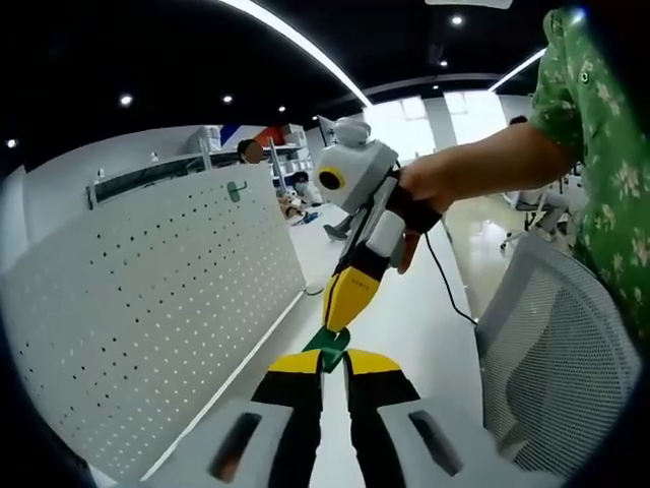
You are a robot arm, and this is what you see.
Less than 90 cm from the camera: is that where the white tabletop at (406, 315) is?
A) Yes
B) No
A) Yes
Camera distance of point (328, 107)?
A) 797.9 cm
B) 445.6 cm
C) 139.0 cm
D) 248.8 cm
B) 445.6 cm
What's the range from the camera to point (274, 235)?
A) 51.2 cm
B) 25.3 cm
A) 51.2 cm
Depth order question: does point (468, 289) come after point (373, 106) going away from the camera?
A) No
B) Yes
A) No
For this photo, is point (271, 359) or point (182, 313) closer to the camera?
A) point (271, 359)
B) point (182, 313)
B) point (182, 313)
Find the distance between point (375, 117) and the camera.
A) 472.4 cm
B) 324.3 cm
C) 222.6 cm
A) 472.4 cm
